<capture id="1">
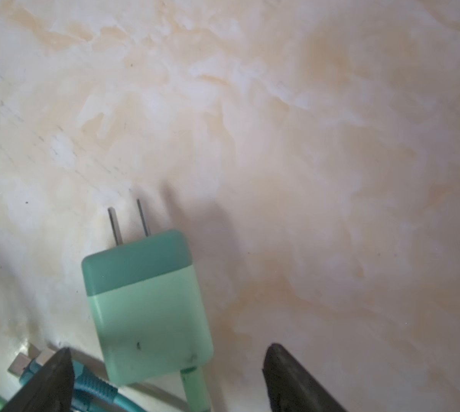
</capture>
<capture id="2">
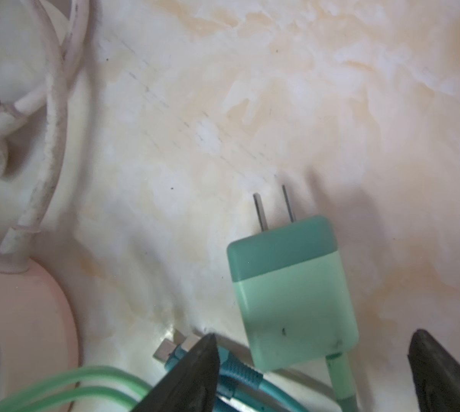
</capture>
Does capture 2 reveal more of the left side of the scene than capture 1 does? yes
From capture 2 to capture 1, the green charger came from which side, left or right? right
